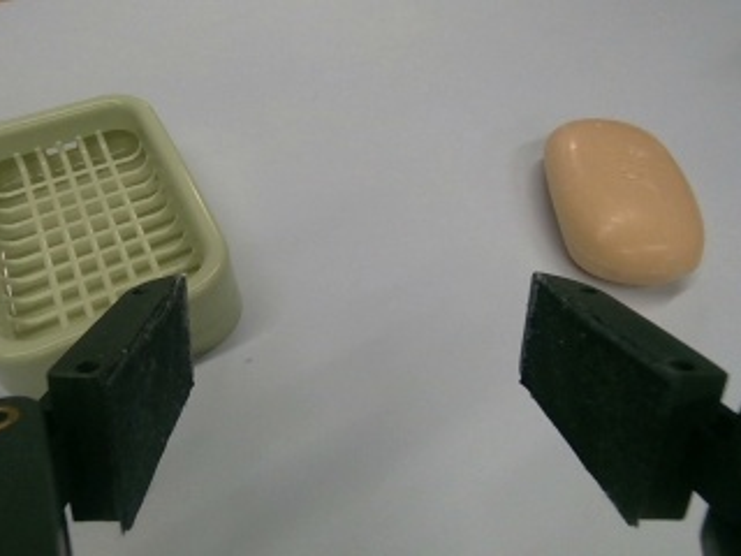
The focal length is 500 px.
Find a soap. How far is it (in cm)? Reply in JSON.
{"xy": [621, 202], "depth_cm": 19.8}
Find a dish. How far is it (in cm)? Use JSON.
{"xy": [86, 239], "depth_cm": 19.2}
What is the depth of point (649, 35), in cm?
32.5
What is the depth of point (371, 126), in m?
0.26
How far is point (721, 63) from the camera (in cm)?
30.6
